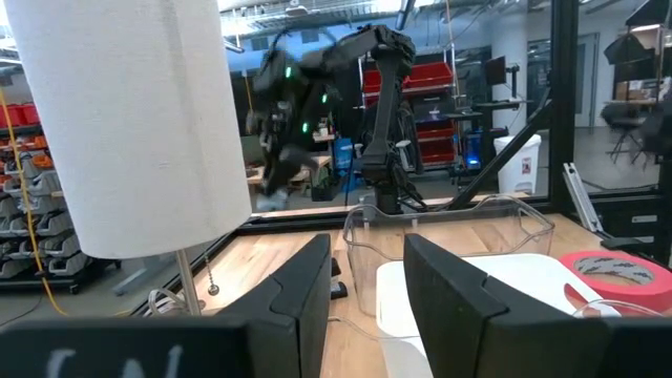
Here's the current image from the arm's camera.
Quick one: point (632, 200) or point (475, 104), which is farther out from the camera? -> point (475, 104)
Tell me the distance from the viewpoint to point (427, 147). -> roughly 3.71 m
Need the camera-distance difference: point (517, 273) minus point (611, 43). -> roughly -3.45 m
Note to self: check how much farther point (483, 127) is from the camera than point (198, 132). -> roughly 3.19 m
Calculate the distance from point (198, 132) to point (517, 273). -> roughly 0.37 m
